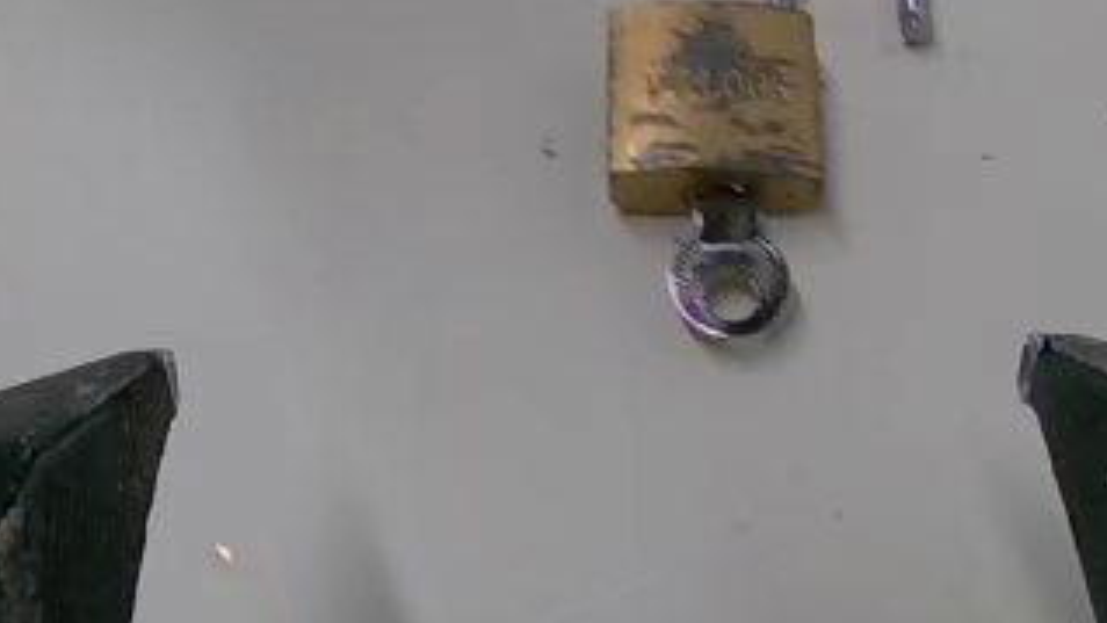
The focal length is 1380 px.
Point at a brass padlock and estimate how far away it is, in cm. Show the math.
Location: (715, 74)
Edge pixels: (615, 14), (822, 129)
Span in the image = sqrt((822 - 615)^2 + (129 - 14)^2) = 237 px
Real span ≈ 2.7 cm
Depth = focal length * real span / span in the image = 1380 * 2.7 / 237 = 15.7 cm
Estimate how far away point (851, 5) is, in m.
0.162
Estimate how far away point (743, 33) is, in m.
0.151
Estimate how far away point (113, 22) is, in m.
0.174
